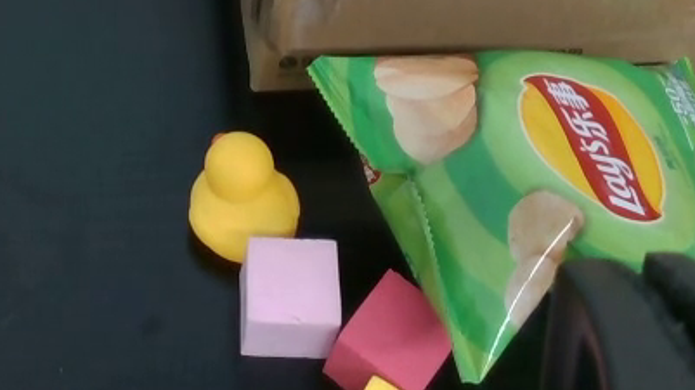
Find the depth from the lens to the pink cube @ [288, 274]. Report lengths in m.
0.411 m
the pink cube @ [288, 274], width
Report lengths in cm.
3.8 cm
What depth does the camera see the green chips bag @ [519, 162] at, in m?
0.384 m
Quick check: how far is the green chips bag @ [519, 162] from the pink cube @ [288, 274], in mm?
99 mm
